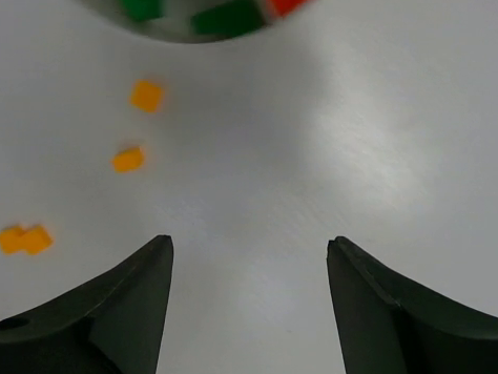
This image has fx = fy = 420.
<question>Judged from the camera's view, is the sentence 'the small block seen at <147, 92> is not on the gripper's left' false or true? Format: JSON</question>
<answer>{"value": "false"}</answer>
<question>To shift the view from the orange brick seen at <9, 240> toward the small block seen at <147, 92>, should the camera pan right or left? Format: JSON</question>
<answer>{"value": "right"}</answer>
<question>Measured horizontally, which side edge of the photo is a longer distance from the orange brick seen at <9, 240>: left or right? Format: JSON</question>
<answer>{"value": "right"}</answer>
